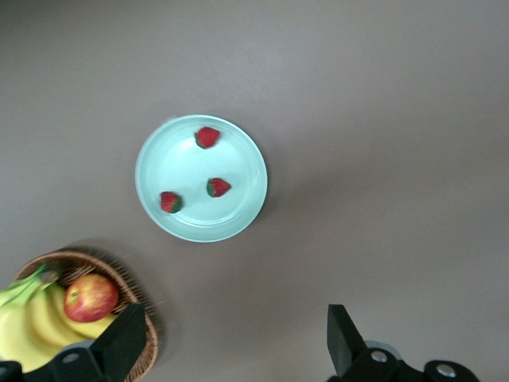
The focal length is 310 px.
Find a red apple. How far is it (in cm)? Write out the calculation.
Pixel: (91, 297)
Opposite edges: (91, 274), (91, 321)
Apparent size = 321 - 274 = 47 px
Real size: about 7.2 cm
Distance from the camera = focal length * real size / apparent size = 310 * 7.2 / 47 = 47.5 cm
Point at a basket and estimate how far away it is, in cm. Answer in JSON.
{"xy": [83, 261], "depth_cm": 50.0}
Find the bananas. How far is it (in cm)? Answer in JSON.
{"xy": [29, 321], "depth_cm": 45.0}
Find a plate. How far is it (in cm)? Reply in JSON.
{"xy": [179, 159], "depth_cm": 48.1}
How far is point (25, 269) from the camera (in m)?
0.491
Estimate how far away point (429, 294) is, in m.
0.547
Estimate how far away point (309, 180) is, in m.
0.496
